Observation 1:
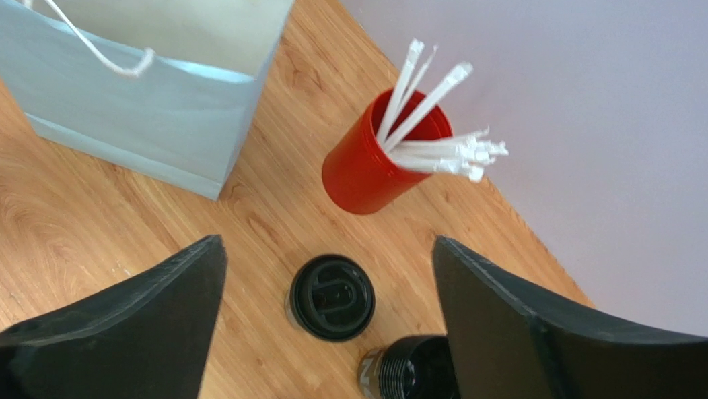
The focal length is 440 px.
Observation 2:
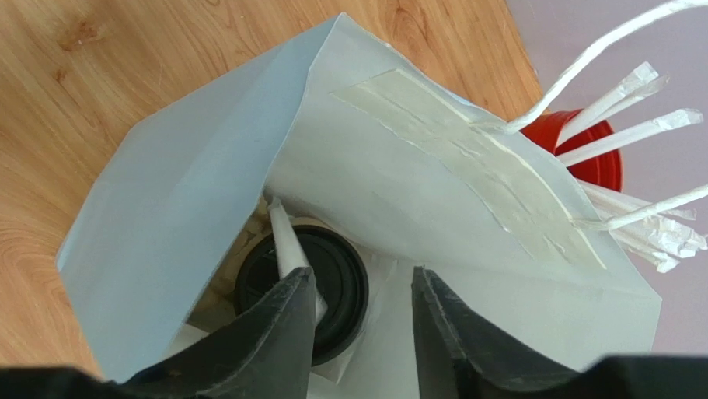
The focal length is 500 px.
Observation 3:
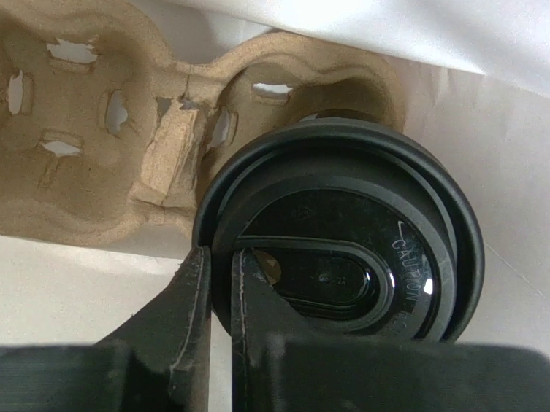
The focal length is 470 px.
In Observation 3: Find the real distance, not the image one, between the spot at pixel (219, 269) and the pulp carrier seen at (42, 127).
148 mm

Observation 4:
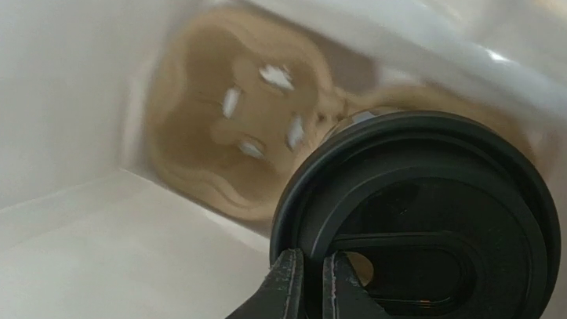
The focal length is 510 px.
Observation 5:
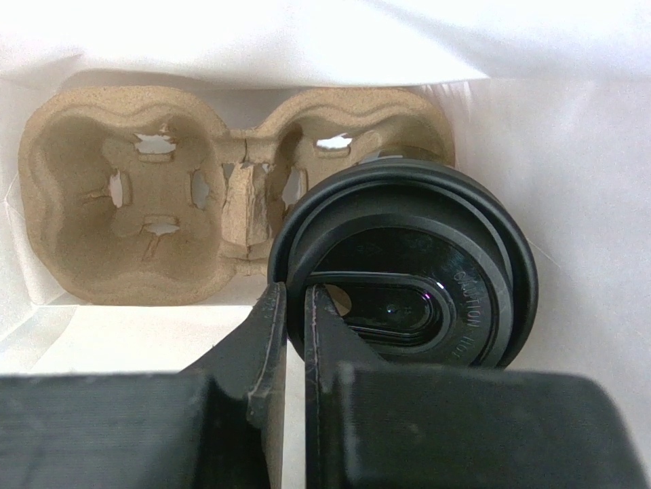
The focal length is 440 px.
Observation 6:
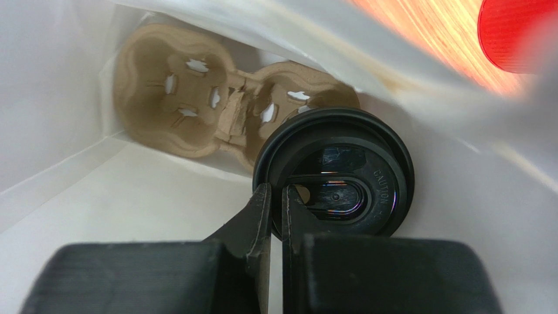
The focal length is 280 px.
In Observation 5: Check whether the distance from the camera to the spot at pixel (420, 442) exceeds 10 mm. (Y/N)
Y

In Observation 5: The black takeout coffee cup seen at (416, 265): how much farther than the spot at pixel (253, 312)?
32 mm

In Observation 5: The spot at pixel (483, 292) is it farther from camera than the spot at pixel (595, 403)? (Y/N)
Y

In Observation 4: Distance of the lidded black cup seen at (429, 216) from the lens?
141 mm

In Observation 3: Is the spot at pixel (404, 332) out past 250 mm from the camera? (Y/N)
N

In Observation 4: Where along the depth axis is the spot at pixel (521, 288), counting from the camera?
140 mm

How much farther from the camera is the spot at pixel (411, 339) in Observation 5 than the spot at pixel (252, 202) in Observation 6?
42 mm

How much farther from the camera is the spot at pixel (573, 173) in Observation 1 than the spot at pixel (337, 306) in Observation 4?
498 mm

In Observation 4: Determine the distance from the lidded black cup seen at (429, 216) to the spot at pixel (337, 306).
56 mm

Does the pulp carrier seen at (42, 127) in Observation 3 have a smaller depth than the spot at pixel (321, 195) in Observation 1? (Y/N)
Y

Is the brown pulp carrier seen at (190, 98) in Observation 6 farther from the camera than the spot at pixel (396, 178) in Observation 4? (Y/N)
Y

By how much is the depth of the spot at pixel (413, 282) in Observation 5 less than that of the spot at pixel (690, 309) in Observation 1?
450 mm

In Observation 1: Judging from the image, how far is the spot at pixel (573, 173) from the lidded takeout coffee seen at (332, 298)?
380 mm

